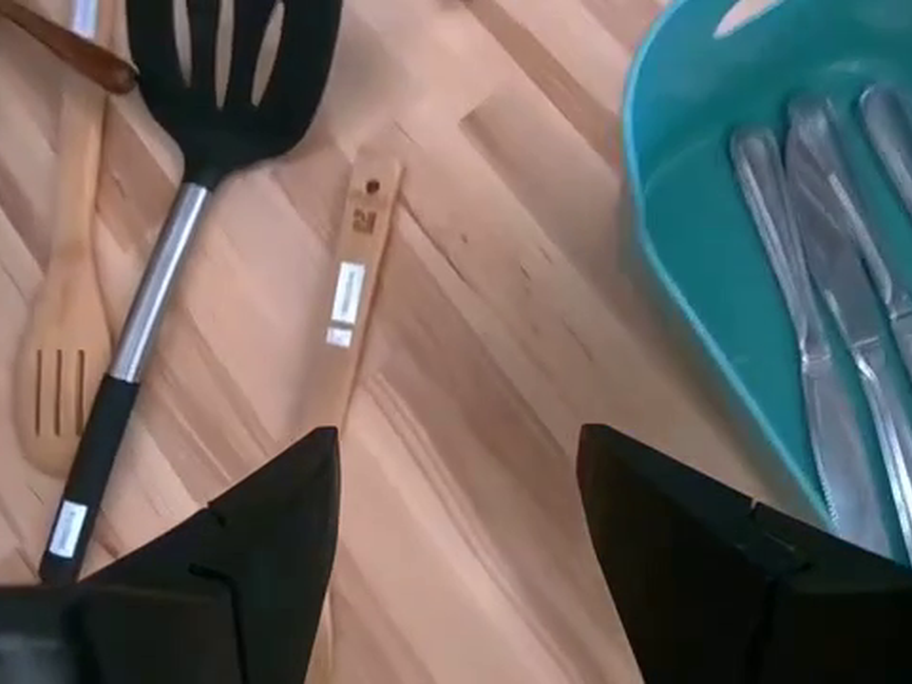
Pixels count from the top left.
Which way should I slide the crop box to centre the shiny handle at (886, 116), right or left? Right
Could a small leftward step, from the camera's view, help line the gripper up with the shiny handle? No
